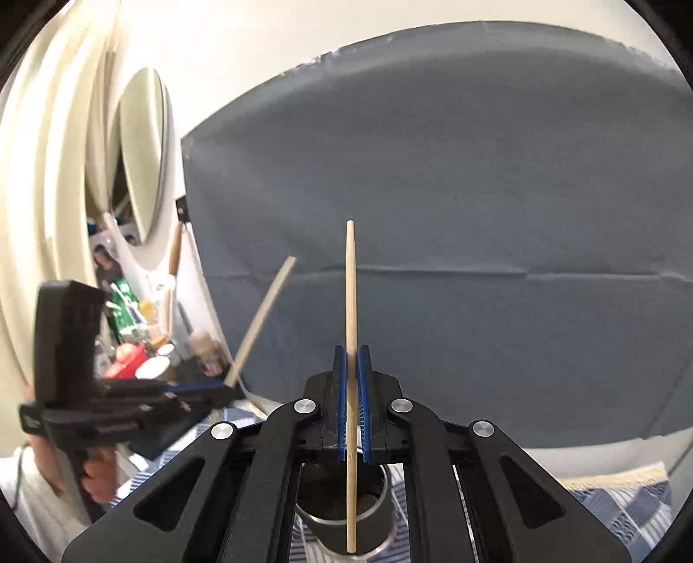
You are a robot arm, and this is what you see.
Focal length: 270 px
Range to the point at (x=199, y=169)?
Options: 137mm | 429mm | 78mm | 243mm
429mm
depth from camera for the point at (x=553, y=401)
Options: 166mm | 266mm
266mm
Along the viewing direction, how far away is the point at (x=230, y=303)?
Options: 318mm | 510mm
510mm
